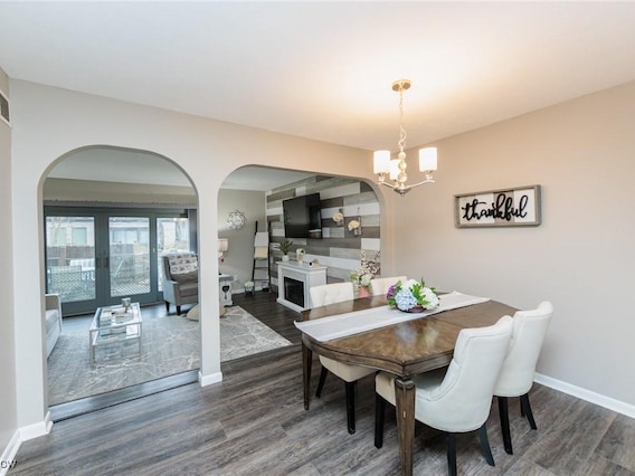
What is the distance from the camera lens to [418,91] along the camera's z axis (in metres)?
2.24

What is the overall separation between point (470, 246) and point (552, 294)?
2.76ft

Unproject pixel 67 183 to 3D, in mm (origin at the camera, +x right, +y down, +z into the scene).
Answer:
(-4507, -975, 4926)

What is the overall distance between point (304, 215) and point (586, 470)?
441cm

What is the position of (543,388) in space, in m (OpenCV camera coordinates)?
(2.09, 1.39, 2.63)

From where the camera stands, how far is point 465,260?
10.6 ft

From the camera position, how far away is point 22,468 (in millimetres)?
1696

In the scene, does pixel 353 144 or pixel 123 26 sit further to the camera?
pixel 353 144

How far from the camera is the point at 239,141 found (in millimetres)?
2848

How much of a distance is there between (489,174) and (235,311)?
14.6ft

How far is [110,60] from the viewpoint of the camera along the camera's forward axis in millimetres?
1787

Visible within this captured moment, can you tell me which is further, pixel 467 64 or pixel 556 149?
pixel 556 149

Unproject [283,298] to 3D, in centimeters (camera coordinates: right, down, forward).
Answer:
(-70, 124, 565)

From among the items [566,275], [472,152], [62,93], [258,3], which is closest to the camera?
[258,3]

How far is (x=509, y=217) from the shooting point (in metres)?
2.84

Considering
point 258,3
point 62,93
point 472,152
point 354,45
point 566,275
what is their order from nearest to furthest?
1. point 258,3
2. point 354,45
3. point 62,93
4. point 566,275
5. point 472,152

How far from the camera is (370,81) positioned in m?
2.07

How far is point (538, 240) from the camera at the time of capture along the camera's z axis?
2681 millimetres

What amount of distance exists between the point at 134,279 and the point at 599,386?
6.92 meters

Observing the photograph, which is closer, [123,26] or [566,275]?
[123,26]

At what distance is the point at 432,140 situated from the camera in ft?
11.4

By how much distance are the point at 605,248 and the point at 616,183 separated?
0.52 metres

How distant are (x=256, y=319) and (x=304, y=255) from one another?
1556mm
